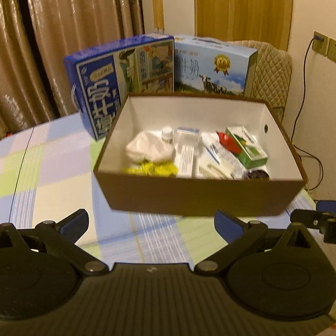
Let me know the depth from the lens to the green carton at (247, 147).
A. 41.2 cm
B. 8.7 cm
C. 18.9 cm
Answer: A
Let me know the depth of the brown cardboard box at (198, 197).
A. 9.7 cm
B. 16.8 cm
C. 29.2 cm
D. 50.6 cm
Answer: C
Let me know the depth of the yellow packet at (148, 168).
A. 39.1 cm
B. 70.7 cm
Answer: A
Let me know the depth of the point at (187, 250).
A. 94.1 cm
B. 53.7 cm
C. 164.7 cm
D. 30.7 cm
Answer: D
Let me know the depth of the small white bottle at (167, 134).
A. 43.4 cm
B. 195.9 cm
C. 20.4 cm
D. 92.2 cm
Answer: A
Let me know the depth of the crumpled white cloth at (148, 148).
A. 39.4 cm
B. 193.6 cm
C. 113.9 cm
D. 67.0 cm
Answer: A
